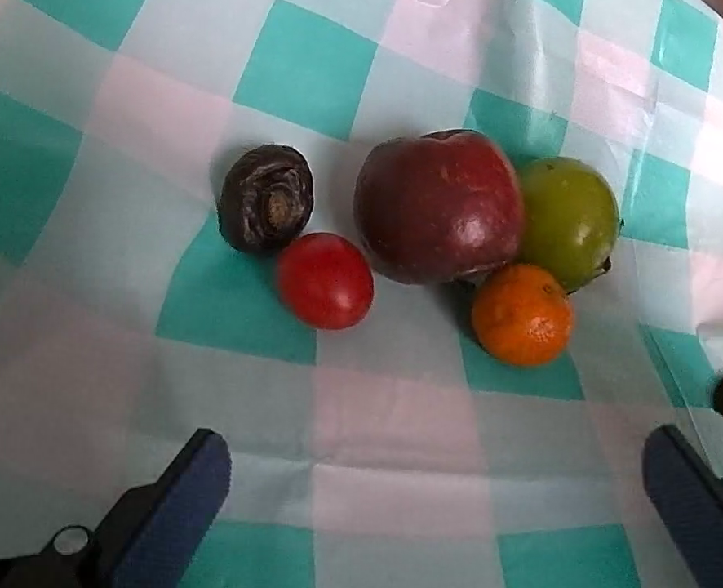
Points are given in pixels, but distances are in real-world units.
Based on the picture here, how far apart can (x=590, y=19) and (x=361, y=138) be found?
0.147m

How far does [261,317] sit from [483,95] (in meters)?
0.161

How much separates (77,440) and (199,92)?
0.143 metres

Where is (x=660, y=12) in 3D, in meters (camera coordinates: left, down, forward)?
(-0.175, -0.175, 0.231)

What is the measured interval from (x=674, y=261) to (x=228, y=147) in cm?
26.1

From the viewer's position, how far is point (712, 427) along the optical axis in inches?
7.89

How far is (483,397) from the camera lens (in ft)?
0.585

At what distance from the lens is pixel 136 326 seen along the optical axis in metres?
0.155

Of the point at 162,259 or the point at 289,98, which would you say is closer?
the point at 162,259

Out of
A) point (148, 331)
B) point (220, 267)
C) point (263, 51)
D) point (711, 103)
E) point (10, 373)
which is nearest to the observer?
point (10, 373)

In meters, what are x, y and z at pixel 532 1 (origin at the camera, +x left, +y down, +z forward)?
(-0.082, -0.151, 0.215)

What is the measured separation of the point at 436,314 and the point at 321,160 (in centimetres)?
8.3

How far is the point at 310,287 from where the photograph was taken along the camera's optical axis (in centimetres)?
16.5

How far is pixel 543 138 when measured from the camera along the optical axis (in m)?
0.241

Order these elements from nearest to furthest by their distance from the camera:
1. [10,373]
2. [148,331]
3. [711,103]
1. [10,373]
2. [148,331]
3. [711,103]

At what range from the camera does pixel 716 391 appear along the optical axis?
6.65 inches

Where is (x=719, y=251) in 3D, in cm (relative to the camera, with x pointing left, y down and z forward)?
(-23.6, -2.9, 27.2)

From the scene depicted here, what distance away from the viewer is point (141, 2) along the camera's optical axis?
17.6cm

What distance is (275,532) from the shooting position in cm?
12.4

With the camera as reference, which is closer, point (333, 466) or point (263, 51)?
point (333, 466)

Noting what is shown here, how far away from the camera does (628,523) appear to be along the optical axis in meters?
0.152

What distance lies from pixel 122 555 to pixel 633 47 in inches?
12.55

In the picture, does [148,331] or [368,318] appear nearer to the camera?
[148,331]
